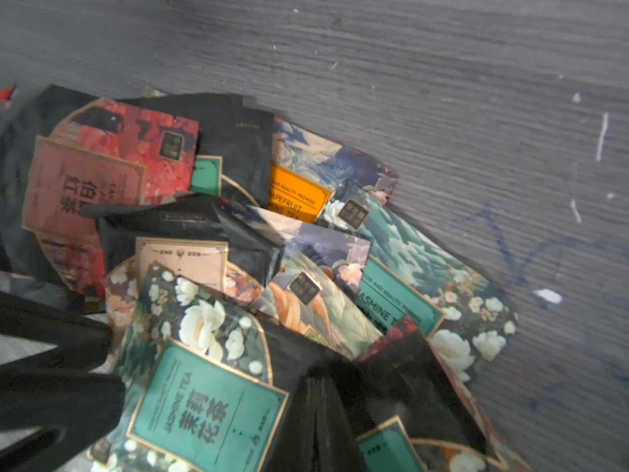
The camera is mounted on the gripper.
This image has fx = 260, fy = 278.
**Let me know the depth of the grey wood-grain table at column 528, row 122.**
9.5 cm

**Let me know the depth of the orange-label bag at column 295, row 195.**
10.6 cm

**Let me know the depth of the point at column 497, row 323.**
8.9 cm

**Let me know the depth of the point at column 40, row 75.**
17.5 cm

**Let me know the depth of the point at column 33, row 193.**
10.8 cm

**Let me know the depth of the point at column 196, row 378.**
8.9 cm

